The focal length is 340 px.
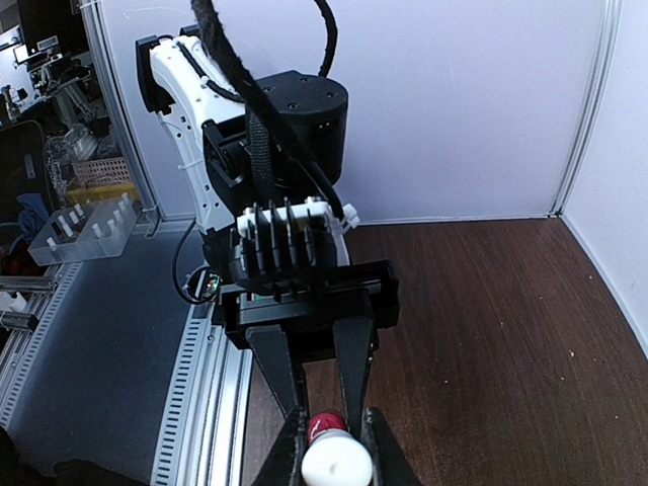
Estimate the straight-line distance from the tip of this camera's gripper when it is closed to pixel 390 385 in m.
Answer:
0.41

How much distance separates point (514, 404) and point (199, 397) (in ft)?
1.52

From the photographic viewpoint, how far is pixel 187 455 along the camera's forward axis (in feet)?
1.24

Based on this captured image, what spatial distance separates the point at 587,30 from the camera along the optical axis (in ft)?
1.56

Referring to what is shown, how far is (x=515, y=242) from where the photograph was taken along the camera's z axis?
26.25 inches

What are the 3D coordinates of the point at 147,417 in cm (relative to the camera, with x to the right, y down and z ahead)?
(-27.1, 26.4, 41.7)

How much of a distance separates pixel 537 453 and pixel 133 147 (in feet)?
2.97

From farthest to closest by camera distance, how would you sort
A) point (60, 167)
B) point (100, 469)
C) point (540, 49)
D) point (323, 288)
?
1. point (60, 167)
2. point (540, 49)
3. point (100, 469)
4. point (323, 288)

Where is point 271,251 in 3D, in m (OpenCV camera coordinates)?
(-0.017, 0.003, 0.105)

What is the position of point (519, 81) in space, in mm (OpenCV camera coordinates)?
(386, -321, 569)

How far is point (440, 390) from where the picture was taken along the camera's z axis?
44.6cm

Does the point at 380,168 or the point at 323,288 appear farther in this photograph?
the point at 380,168

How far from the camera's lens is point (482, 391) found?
0.44 m

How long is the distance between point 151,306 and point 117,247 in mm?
204

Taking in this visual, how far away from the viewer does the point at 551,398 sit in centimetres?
40.8

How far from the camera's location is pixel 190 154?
440mm

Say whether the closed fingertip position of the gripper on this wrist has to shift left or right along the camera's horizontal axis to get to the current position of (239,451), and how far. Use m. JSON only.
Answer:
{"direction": "left", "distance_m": 0.121}

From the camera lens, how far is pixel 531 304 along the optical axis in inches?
21.47

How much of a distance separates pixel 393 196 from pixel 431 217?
4.38 inches

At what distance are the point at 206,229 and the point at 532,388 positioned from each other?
547mm

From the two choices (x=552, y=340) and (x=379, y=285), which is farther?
(x=552, y=340)

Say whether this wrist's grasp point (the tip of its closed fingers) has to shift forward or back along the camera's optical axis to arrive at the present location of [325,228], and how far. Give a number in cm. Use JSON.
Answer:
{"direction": "forward", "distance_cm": 2.2}

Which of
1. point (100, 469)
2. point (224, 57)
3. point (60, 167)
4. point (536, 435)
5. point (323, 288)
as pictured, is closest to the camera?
point (224, 57)

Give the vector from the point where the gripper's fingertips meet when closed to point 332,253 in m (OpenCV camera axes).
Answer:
(0.000, -0.050, 0.016)

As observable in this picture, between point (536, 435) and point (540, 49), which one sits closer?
point (536, 435)

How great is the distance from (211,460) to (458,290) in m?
0.49

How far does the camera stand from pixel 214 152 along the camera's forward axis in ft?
0.90
